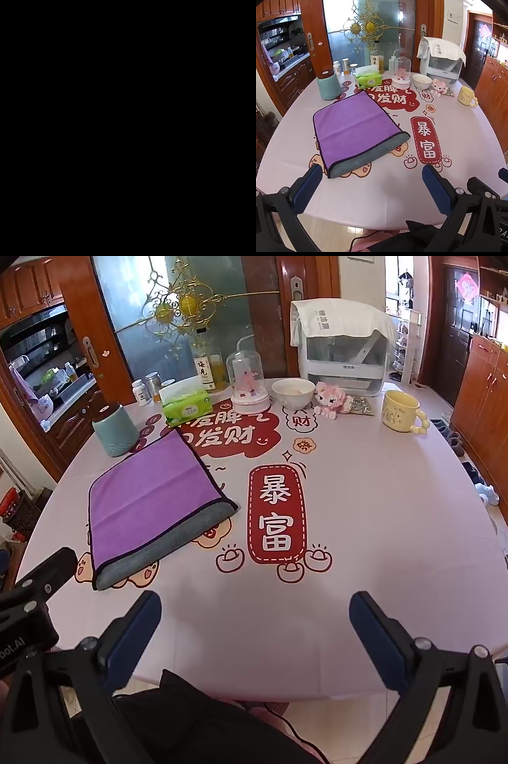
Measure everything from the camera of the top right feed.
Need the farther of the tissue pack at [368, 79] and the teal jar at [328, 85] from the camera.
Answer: When the tissue pack at [368, 79] and the teal jar at [328, 85] are compared by camera distance, the farther is the tissue pack.
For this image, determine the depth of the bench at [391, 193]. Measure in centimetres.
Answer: The bench at [391, 193] sits 29.1 centimetres from the camera.
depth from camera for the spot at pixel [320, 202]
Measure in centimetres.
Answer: Measured from the camera, the spot at pixel [320, 202] is 25.5 centimetres away.
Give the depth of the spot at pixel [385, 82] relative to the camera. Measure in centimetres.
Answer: The camera sees the spot at pixel [385, 82] at a depth of 67.6 centimetres.
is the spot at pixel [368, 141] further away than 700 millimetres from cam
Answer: No.
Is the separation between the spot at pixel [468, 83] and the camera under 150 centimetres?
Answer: No.
